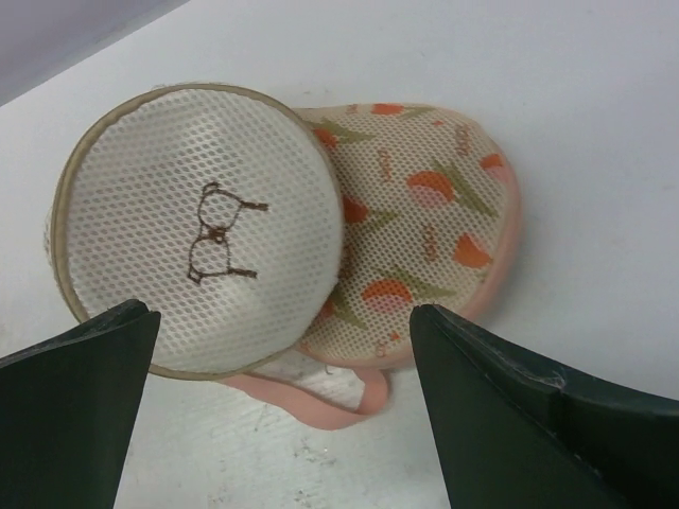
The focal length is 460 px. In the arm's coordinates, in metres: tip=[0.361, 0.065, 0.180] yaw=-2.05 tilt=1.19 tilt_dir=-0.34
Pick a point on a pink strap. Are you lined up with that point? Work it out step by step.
Pink strap: pixel (317, 413)
Spot straight below the gripper: (360, 347)
Offset right in the picture ~ -0.037 m
Offset up in the picture ~ -0.038 m
Picture right, in the arm's axes = (cos(yaw), sin(yaw)) = (cos(-2.05), sin(-2.05)) = (-0.461, -0.887)
Picture up, in the arm's axes = (-sin(yaw), cos(yaw)) = (0.887, -0.461)
Move = offset right * picture right + offset up * picture up = -0.037 * (-0.461, -0.887) + (-0.038) * (0.887, -0.461) = (-0.017, 0.050) m
Target = tip + move = (0.361, 0.065) + (-0.017, 0.050) = (0.344, 0.115) m
Length of the move = sqrt((-0.017)**2 + 0.050**2) = 0.053 m
Lined up (within 0.02 m)? 0.053 >= 0.02, so no
